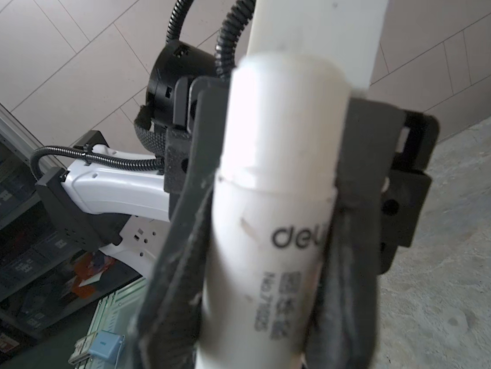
- Determine the left-right offset of the white glue tube from the fingertips.
- Right: 1.1 cm
